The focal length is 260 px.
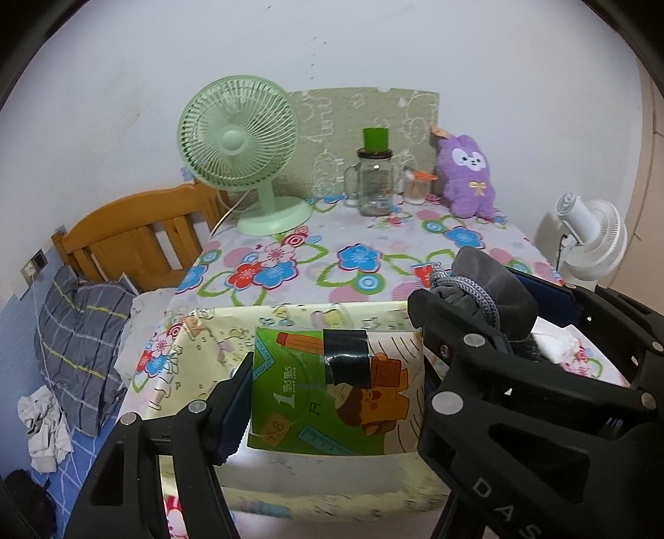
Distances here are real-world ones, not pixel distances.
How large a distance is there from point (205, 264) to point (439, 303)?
456 millimetres

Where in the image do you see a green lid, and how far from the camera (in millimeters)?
(375, 140), 428 millimeters

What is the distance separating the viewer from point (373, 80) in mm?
434

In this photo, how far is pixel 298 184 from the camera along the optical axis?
2.012 feet

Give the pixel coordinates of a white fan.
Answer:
(589, 236)

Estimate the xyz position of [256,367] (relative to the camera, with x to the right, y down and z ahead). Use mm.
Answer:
(-31, 31, 95)

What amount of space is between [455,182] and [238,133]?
0.45 meters

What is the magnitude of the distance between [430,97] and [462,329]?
2.068 ft

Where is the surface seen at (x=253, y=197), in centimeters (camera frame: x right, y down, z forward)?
(-21.3, -24.2, 61.6)

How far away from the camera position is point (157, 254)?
0.70 meters

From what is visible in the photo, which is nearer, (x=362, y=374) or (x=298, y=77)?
(x=362, y=374)

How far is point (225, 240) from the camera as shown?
503 millimetres

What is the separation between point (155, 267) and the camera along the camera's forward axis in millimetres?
728

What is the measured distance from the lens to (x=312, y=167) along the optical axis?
58.4cm

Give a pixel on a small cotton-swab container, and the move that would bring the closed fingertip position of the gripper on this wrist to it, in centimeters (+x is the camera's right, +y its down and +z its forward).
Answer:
(417, 186), offset (19.1, -27.2, 40.3)

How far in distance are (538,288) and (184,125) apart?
495 mm

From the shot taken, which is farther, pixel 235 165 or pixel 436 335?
pixel 235 165

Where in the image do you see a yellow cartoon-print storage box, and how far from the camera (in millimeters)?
(207,344), 213 millimeters

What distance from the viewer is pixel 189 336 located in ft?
0.63

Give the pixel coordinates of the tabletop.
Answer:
[373,245]

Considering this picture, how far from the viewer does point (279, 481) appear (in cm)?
17.1

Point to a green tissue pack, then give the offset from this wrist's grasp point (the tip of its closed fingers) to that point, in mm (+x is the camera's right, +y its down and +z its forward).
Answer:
[336, 390], offset (1, 3, -39)

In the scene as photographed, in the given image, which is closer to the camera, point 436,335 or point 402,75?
point 436,335
